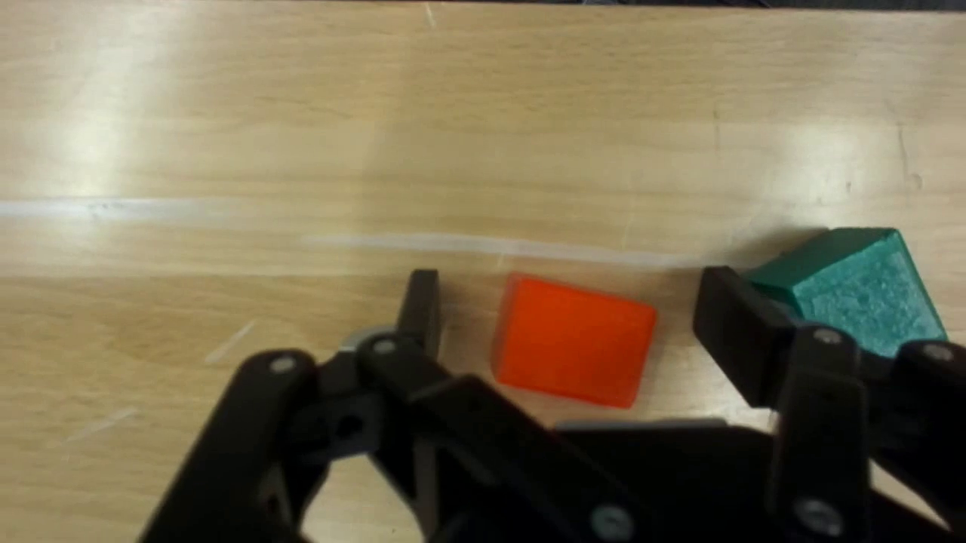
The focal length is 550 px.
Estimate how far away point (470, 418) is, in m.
0.087
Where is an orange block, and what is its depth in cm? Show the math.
Location: (571, 342)
Endpoints: (559, 395), (584, 290)
Size in the image = √((584 - 559)² + (395 - 290)²) = 108 px
Physical size ≈ 2.9 cm
Distance from the camera = focal length × physical size / size in the image = 550 × 2.9 / 108 = 14.8 cm
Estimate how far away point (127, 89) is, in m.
0.161
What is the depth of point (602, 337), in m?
0.152
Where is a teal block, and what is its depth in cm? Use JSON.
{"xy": [847, 281], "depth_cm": 14.0}
